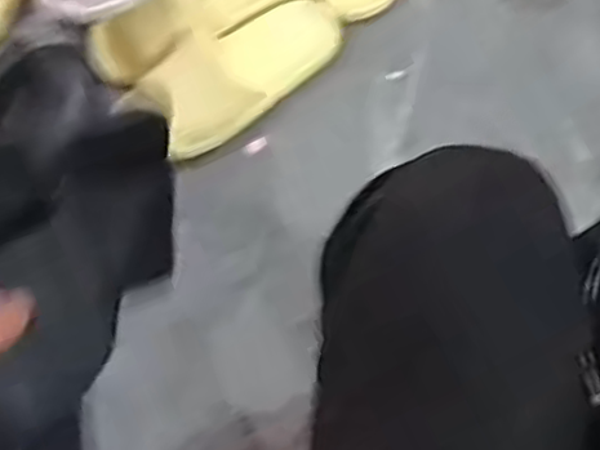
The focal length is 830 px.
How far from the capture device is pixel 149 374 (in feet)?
2.77

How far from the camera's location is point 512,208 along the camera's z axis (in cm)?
46.9

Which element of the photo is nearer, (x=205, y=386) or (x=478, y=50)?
(x=205, y=386)

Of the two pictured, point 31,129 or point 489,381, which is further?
point 31,129

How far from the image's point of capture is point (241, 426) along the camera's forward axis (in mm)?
865

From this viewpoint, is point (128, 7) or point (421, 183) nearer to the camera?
point (421, 183)

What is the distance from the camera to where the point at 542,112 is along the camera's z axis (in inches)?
37.29

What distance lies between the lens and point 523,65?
3.173ft

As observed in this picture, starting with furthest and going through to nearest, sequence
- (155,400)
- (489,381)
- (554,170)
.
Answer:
(554,170), (155,400), (489,381)

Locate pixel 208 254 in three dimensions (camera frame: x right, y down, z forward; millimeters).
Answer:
(-98, 32, 886)

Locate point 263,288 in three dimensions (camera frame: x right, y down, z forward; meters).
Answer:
(-0.039, 0.068, 0.897)

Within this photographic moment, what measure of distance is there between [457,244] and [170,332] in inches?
18.28

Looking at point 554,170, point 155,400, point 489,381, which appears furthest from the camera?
point 554,170

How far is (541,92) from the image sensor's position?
3.139ft

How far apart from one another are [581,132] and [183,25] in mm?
455

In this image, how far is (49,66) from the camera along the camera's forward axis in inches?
35.05

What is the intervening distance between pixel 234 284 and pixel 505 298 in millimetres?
467

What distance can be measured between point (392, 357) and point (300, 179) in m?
0.48

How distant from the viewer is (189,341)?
0.87m

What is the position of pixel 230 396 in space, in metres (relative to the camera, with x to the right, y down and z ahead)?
(-0.073, 0.181, 0.871)

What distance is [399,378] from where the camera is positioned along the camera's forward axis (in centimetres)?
44.9

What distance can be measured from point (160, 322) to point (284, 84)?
11.63 inches

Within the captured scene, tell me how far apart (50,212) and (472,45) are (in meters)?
0.68
